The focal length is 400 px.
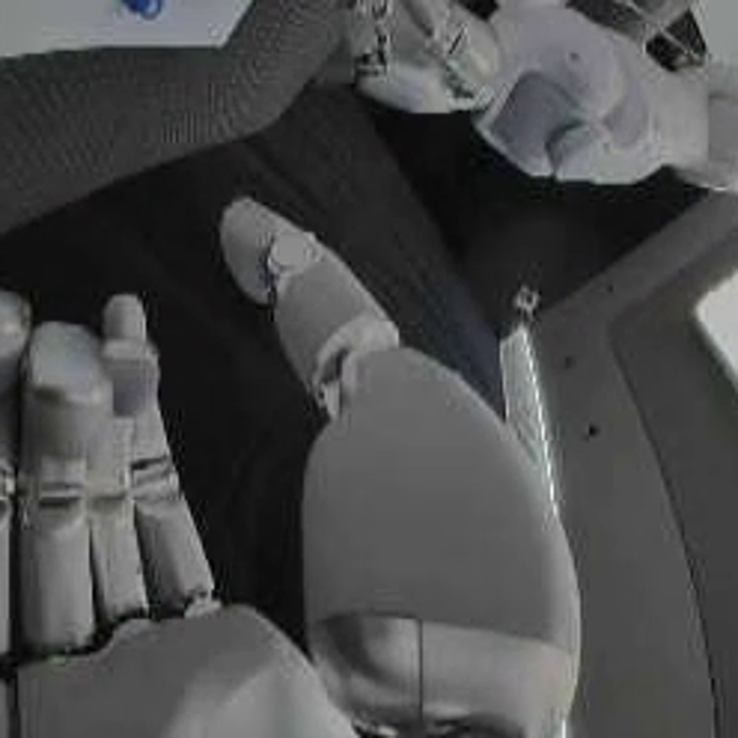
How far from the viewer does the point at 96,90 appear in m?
0.211

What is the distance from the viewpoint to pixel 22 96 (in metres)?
0.148

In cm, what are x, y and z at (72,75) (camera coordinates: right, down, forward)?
(-17.1, -15.5, 17.7)

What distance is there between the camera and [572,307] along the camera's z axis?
2869 millimetres

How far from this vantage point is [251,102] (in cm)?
53.0

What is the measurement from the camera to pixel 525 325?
311.1 centimetres

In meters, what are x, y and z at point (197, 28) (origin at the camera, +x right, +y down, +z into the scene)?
(-0.120, -0.226, 0.262)

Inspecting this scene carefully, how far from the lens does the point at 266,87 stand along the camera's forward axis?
0.529m

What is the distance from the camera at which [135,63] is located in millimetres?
229

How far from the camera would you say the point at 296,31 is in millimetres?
446

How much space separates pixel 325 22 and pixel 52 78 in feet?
1.467

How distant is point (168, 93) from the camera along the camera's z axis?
0.306 metres

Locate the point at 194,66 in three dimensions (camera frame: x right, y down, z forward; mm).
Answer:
(-144, -230, 310)
